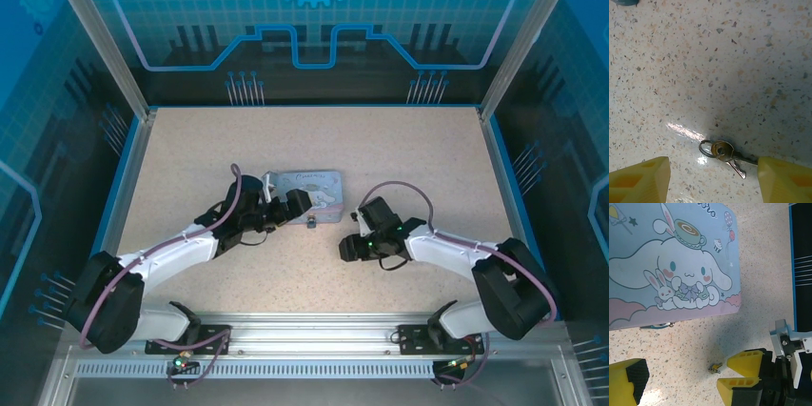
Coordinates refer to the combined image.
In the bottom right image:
The approach-axis offset between the TCP and the pale blue cartoon tin @ <653, 267> is 6 centimetres.
The lateral and vertical move bringing the gripper in line with the pale blue cartoon tin @ <653, 267> is 6 centimetres to the left and 4 centimetres up.
